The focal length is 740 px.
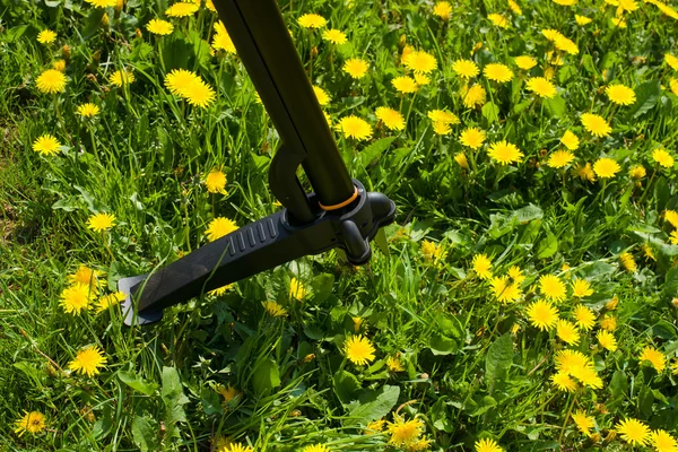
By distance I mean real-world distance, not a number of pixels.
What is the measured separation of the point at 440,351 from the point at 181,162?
0.95 metres

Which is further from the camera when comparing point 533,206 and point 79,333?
point 533,206

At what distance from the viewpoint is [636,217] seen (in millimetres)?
2424

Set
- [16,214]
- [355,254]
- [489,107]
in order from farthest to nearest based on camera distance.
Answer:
1. [489,107]
2. [16,214]
3. [355,254]

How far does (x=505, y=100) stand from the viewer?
2662 mm

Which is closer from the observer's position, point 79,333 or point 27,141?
point 79,333

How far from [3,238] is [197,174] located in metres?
0.56

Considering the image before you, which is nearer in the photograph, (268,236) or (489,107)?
(268,236)

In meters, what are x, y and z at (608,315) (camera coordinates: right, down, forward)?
(0.78, 0.26, 2.12)

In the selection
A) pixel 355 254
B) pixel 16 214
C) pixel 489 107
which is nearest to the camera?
pixel 355 254

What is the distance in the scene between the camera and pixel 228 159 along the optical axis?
2.22 metres

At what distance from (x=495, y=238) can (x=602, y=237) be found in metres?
0.40

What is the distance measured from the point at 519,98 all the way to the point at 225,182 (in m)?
1.15

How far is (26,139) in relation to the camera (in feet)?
7.12

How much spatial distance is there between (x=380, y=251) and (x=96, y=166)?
2.75ft

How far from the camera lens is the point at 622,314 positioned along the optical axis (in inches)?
85.1

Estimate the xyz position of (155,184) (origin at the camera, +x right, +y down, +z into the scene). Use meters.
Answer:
(-0.54, -0.12, 2.16)

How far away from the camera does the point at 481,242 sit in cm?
224

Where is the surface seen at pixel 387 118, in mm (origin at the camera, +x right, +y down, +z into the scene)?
(152, -341, 2328)

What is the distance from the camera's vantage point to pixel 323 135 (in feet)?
5.00

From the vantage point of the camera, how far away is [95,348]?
169 cm

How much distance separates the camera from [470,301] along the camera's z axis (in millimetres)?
2107

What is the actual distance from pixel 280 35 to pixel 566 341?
117 centimetres
